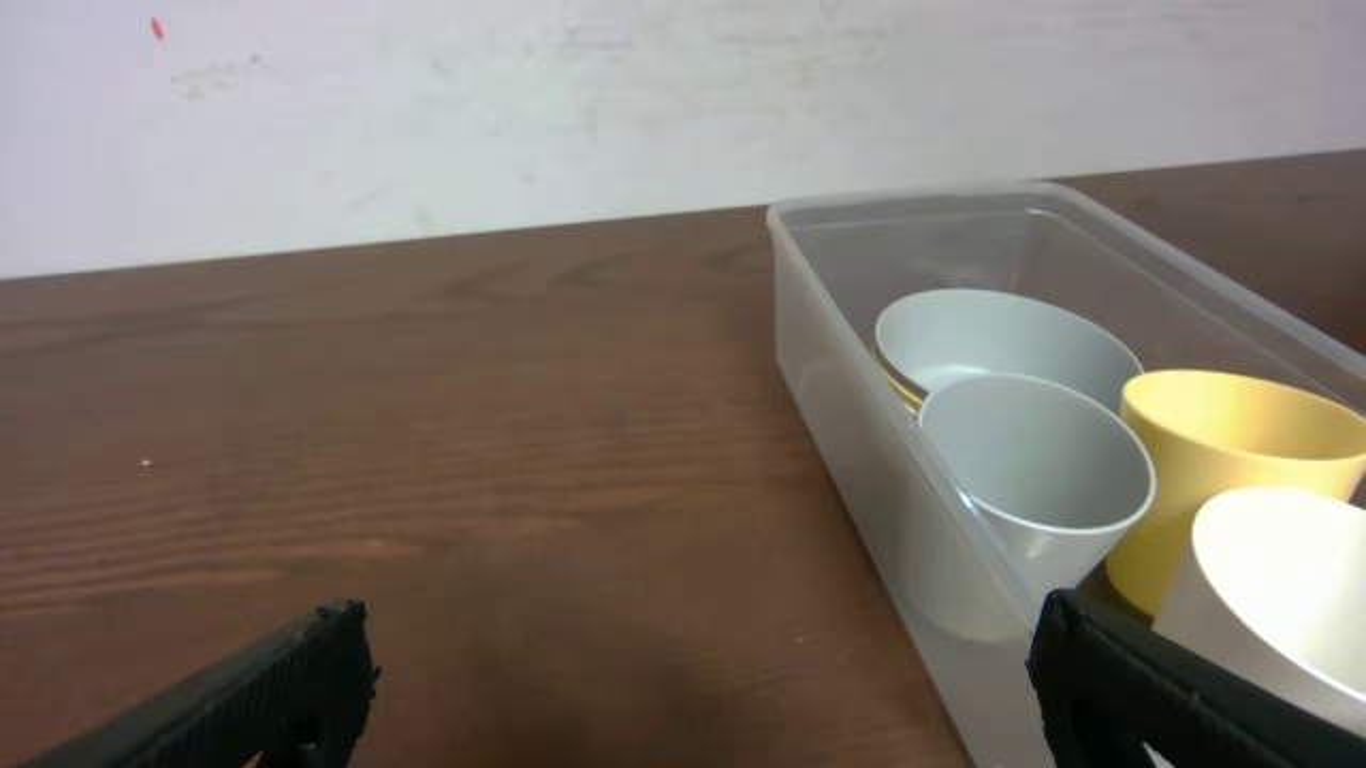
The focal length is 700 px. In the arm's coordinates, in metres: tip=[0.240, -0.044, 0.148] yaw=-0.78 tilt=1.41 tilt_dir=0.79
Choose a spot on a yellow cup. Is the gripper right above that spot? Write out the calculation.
Yellow cup: at (1234, 429)
Where the gripper would land: below the picture
Error right in the picture ≈ 0.212 m
Error up in the picture ≈ 0.149 m
Picture right, in the arm's axes = (cos(yaw), sin(yaw)) = (cos(-0.78), sin(-0.78)) = (0.711, -0.703)
Picture up, in the arm's axes = (-sin(yaw), cos(yaw)) = (0.703, 0.711)
Move = error right × picture right + error up × picture up = 0.212 × (0.711, -0.703) + 0.149 × (0.703, 0.711) = (0.255, -0.043) m
New position = tip + move = (0.240, -0.044) + (0.255, -0.043) = (0.495, -0.087) m
Length of the move = √(0.255² + (-0.043)²) = 0.259 m
Lined up (within 0.02 m)? 0.259 ≥ 0.02, so no
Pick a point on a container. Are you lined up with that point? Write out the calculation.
Container: at (1021, 237)
Where the gripper would land: below the picture
Error right in the picture ≈ 0.197 m
Error up in the picture ≈ 0.327 m
Picture right, in the arm's axes = (cos(yaw), sin(yaw)) = (cos(-0.78), sin(-0.78)) = (0.711, -0.703)
Picture up, in the arm's axes = (-sin(yaw), cos(yaw)) = (0.703, 0.711)
Move = error right × picture right + error up × picture up = 0.197 × (0.711, -0.703) + 0.327 × (0.703, 0.711) = (0.370, 0.094) m
New position = tip + move = (0.240, -0.044) + (0.370, 0.094) = (0.610, 0.050) m
Length of the move = √(0.370² + 0.094²) = 0.382 m
Lined up (within 0.02 m)? 0.382 ≥ 0.02, so no
